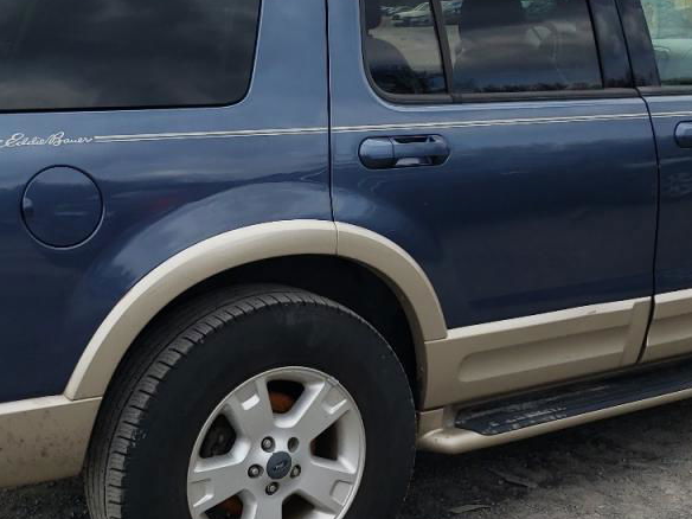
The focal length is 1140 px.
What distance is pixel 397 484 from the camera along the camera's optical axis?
3149mm

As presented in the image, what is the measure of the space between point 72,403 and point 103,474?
0.63 ft

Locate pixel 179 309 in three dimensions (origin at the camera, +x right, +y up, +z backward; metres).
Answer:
(-0.41, -0.12, -2.83)

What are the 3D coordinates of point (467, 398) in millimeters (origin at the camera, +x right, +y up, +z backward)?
(357, -408, -3356)

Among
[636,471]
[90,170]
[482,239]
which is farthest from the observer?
[636,471]

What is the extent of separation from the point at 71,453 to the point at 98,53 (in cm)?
95

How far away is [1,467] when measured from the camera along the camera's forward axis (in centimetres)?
268

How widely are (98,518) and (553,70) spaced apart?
1.83 meters

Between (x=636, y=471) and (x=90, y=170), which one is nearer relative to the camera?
(x=90, y=170)

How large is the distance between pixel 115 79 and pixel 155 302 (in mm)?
542

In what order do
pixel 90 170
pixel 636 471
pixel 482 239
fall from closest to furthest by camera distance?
pixel 90 170 < pixel 482 239 < pixel 636 471

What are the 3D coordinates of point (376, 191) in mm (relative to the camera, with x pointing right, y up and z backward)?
(80, 180, -3005)

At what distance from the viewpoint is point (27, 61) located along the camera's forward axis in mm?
2633

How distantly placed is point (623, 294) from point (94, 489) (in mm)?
1706

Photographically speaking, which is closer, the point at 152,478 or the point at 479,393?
the point at 152,478

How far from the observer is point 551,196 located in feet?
10.8

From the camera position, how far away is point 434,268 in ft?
10.3

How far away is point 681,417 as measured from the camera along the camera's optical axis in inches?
175

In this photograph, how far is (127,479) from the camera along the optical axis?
2702 millimetres

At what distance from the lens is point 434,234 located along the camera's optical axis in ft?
10.2

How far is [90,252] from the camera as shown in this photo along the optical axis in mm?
2640

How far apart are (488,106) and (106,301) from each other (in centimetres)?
125
